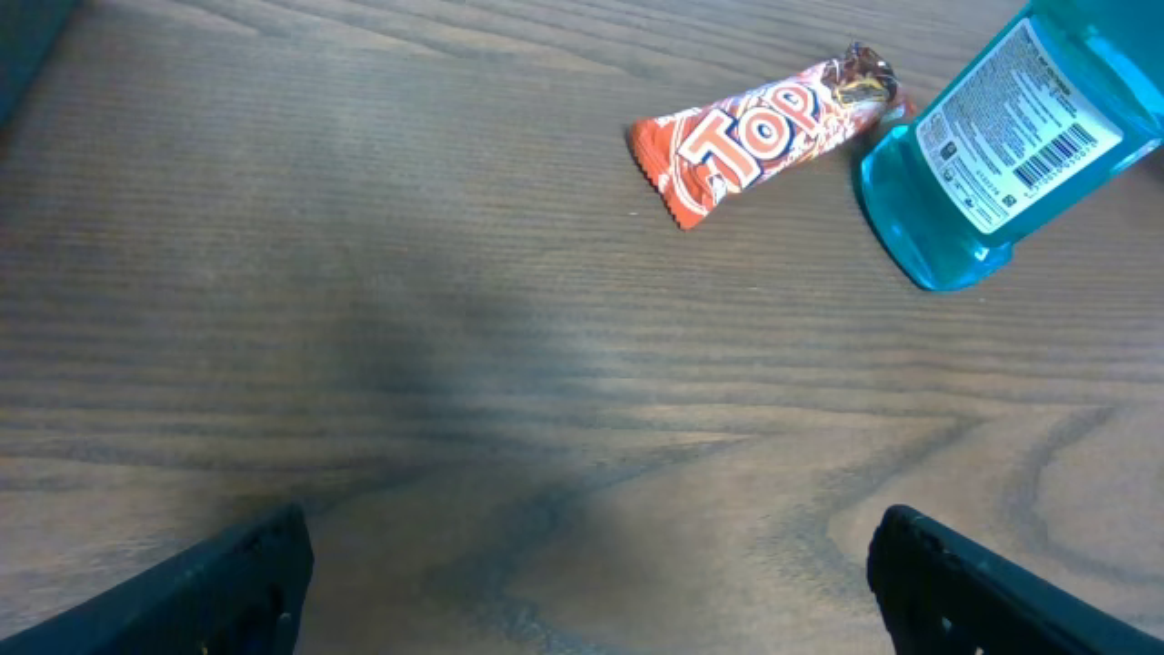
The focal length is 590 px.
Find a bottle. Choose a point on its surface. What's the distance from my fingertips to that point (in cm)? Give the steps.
Where the fingertips would meet: at (580, 537), depth: about 9.5 cm
Bottle: at (1044, 119), depth: about 20.7 cm
Forward = object depth - fingertip depth = 20.7 - 9.5 = 11.2 cm
Right of the fingertips: about 16.3 cm
Down from the fingertips: about -10.8 cm
Distance = sqrt(forward^2 + right^2 + down^2) = sqrt(11.2^2 + 16.3^2 + (-10.8)^2) = 22.5 cm
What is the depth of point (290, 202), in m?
0.208
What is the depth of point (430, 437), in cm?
18.5
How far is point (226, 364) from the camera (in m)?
0.178
